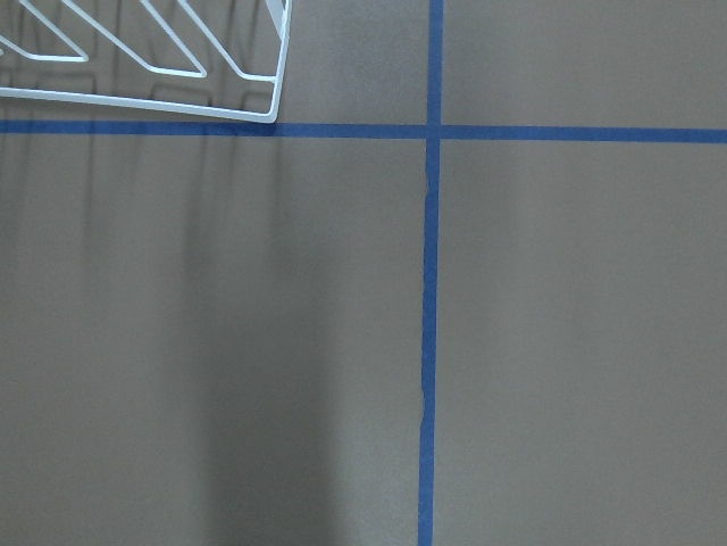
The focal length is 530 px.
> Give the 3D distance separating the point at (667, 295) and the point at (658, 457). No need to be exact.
roughly 110 millimeters
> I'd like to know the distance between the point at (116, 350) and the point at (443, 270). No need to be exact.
roughly 236 millimeters
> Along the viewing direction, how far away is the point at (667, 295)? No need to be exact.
roughly 361 millimeters
